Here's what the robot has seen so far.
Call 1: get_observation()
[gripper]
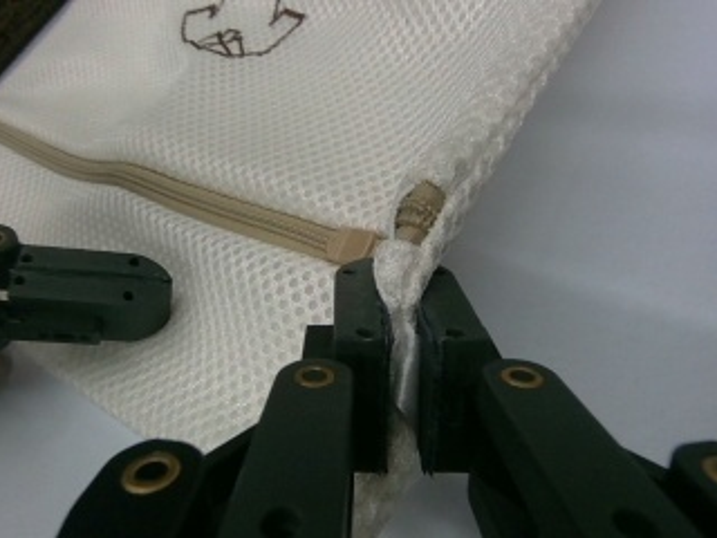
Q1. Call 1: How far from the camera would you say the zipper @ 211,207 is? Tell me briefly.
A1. The zipper @ 211,207 is at a depth of 6.6 inches.

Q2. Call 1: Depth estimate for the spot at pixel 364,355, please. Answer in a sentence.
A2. The distance from the camera to the spot at pixel 364,355 is 3.1 inches.

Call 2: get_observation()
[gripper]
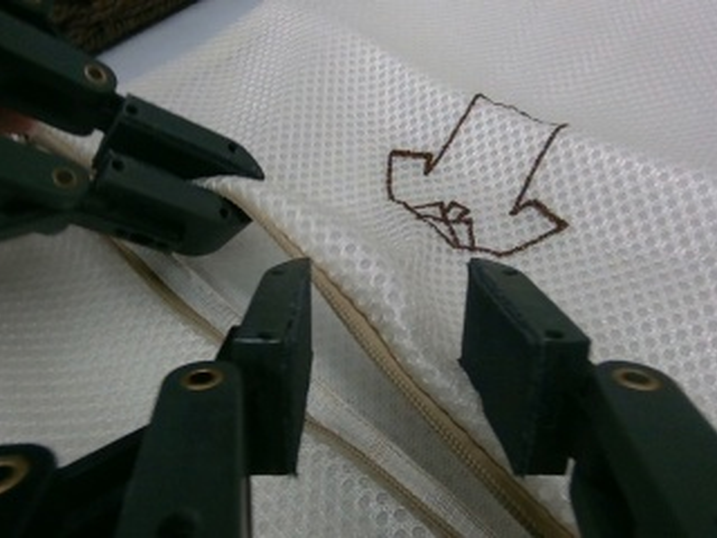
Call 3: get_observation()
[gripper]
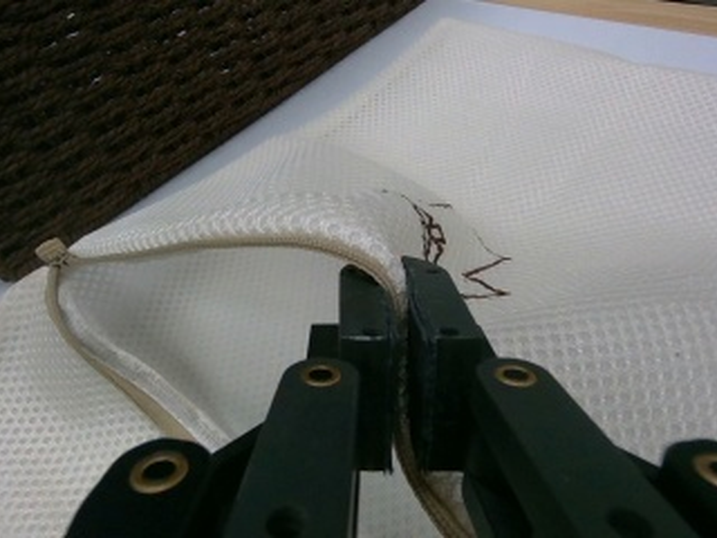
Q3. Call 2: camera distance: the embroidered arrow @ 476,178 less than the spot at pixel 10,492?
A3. No

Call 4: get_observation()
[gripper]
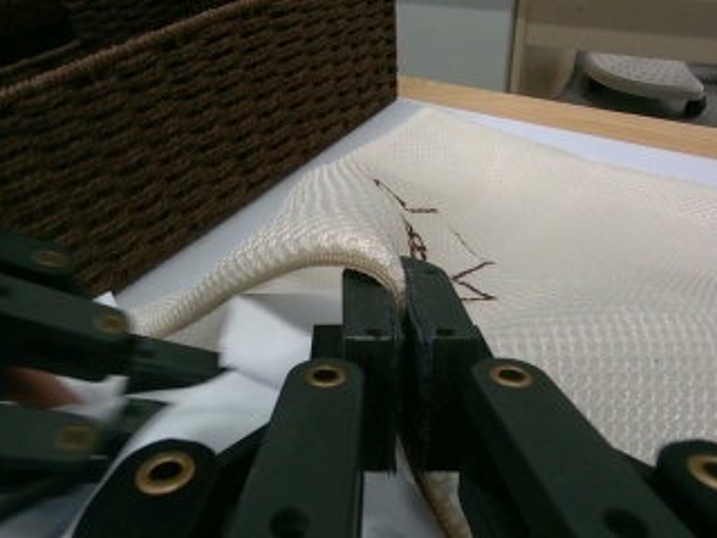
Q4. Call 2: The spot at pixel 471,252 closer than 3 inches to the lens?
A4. No

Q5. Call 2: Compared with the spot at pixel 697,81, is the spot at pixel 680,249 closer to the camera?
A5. Yes

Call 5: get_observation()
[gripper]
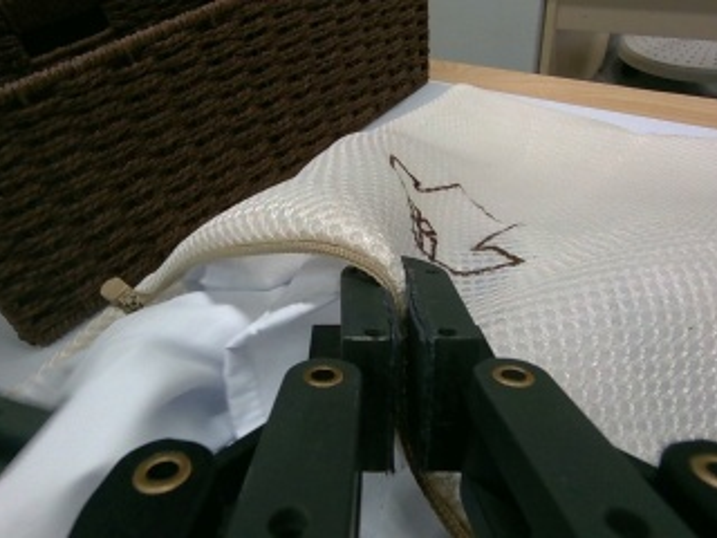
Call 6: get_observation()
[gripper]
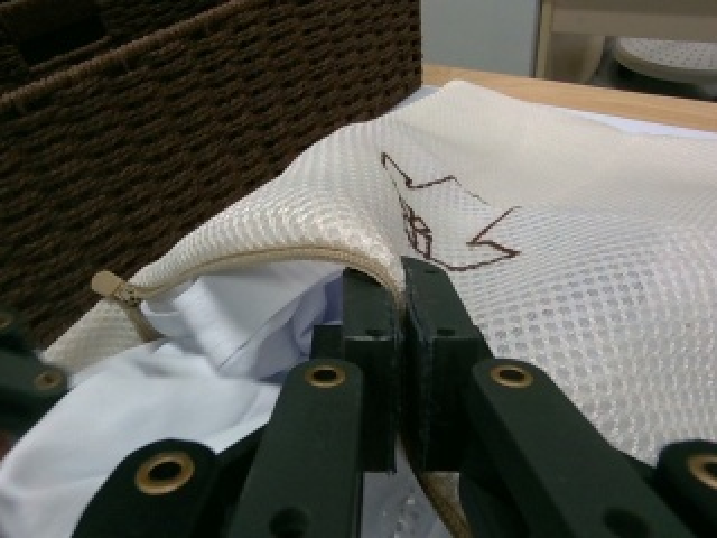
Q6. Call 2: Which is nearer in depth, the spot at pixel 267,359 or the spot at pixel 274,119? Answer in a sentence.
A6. Measured from the camera, the closer of the spot at pixel 267,359 and the spot at pixel 274,119 is the spot at pixel 267,359.

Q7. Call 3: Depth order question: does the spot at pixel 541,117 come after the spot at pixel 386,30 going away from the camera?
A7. No

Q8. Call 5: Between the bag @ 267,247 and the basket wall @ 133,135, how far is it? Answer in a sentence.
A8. Between the basket wall @ 133,135 and the bag @ 267,247, the distance is 6.8 inches.

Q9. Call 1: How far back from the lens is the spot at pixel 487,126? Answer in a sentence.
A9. The distance from the camera to the spot at pixel 487,126 is 4.8 inches.

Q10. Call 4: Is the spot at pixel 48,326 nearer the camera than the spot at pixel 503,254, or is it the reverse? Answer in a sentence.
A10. Comparing how far the spot at pixel 48,326 and the spot at pixel 503,254 are from the camera, the nearer is the spot at pixel 48,326.

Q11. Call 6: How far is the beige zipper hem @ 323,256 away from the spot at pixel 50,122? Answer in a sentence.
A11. Going straight from the beige zipper hem @ 323,256 to the spot at pixel 50,122 covers 7.5 inches.

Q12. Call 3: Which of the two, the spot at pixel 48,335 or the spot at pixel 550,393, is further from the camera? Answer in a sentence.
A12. Between the spot at pixel 48,335 and the spot at pixel 550,393, the object deeper in the scene is the spot at pixel 48,335.

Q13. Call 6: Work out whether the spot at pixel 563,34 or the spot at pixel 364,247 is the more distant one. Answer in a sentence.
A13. Of the spot at pixel 563,34 and the spot at pixel 364,247, the more remote from the camera is the spot at pixel 563,34.

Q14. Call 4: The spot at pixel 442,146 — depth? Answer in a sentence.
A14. Relative to the camera, the spot at pixel 442,146 sits at a depth of 13.7 inches.

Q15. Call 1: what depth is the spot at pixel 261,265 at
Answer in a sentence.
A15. Measured from the camera, the spot at pixel 261,265 is 5.7 inches away.

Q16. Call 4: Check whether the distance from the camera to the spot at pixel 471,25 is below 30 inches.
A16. No

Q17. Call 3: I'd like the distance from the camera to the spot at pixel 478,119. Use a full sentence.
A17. The camera's distance to the spot at pixel 478,119 comes out to 10.7 inches.

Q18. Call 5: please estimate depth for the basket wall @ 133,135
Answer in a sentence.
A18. Looking through the camera, the basket wall @ 133,135 is about 9.8 inches away.

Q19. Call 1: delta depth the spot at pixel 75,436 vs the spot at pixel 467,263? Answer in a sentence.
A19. The distance from the camera to the spot at pixel 75,436 minus the distance to the spot at pixel 467,263 comes out to 1.2 inches.

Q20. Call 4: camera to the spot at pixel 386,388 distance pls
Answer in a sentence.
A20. The camera is separated from the spot at pixel 386,388 by 3.2 inches.

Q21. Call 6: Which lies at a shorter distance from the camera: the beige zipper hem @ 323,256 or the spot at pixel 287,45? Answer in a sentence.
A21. The nearer to the camera, of the beige zipper hem @ 323,256 and the spot at pixel 287,45, is the beige zipper hem @ 323,256.

